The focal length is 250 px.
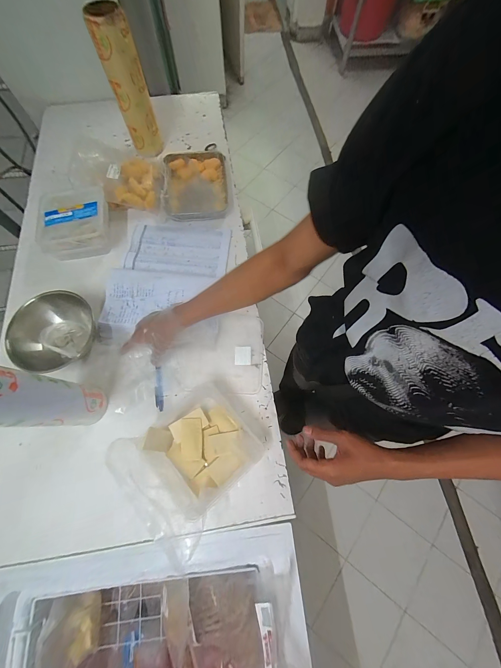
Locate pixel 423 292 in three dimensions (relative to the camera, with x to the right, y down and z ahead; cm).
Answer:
(15.5, -3.7, 22.5)

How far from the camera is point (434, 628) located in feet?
3.51

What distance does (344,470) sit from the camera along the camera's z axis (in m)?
0.37

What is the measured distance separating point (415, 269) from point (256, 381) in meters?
0.45

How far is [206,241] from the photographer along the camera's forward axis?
0.74 meters

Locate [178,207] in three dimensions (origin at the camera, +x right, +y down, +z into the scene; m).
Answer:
(-0.222, -0.387, 0.771)

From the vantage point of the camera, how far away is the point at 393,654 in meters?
1.04

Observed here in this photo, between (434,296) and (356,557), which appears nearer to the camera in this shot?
(434,296)

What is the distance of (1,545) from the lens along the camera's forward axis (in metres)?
0.51

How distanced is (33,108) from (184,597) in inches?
71.76

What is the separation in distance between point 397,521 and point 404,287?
5.017 feet

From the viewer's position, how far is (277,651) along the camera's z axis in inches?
17.78

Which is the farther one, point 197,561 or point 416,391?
point 197,561

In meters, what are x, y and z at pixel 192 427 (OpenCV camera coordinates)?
(-0.128, 0.205, 0.551)

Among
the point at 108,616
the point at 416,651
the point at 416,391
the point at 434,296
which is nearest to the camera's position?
the point at 434,296

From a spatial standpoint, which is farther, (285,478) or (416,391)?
(285,478)

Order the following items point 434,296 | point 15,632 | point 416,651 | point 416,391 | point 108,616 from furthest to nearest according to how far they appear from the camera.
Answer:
point 416,651 → point 108,616 → point 15,632 → point 416,391 → point 434,296

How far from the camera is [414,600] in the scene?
1.12m

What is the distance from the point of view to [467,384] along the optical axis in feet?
0.79

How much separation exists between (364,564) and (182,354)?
53.85 inches

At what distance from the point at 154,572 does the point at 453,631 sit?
1380 millimetres

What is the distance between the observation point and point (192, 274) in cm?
68.9

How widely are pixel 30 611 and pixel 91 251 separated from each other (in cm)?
85.4
